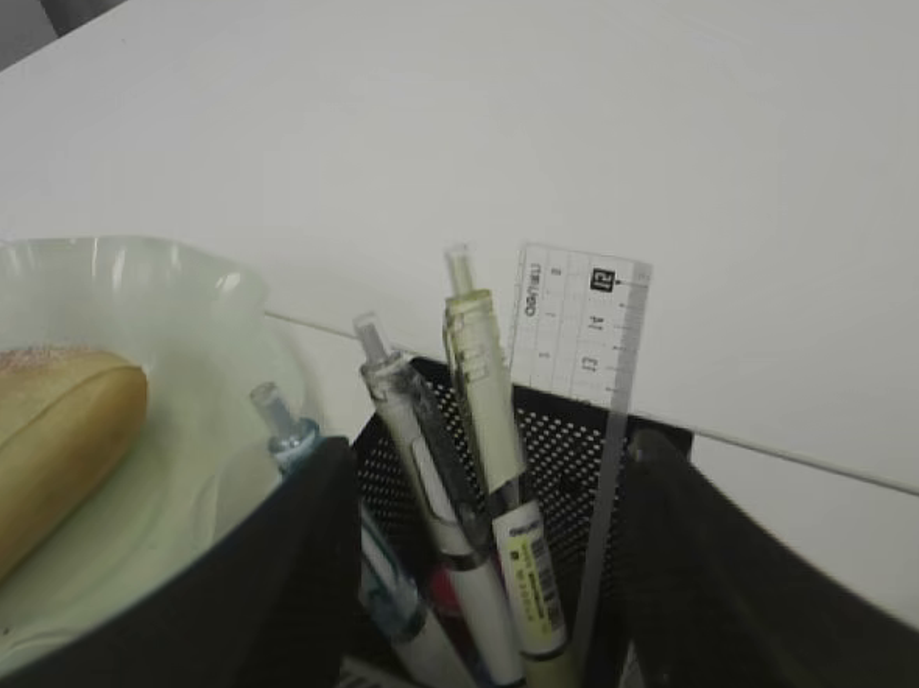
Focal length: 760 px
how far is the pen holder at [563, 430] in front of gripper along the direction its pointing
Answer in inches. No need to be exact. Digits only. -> 2
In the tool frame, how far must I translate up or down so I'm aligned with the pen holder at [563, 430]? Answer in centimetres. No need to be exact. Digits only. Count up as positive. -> -4
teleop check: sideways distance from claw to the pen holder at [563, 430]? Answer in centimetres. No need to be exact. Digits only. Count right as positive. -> 2
